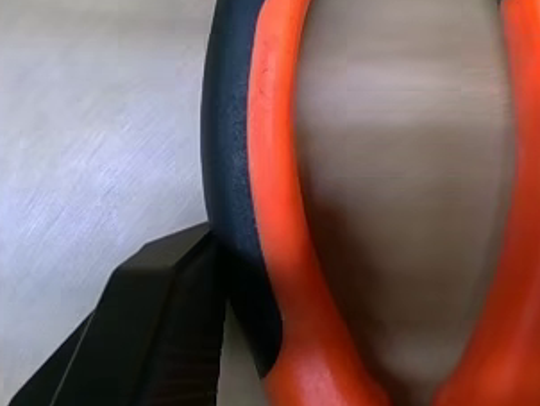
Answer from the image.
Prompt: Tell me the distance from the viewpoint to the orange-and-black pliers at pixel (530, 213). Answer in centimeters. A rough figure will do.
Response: 9 centimeters

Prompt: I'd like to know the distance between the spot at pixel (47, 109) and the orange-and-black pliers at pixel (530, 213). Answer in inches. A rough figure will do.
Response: 3 inches

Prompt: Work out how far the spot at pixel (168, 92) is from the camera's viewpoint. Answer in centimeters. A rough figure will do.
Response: 11 centimeters

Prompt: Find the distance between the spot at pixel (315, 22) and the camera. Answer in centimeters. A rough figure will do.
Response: 11 centimeters

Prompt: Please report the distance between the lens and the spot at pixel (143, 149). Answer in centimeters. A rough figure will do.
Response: 11 centimeters

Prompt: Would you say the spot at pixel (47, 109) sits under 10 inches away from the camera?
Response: yes

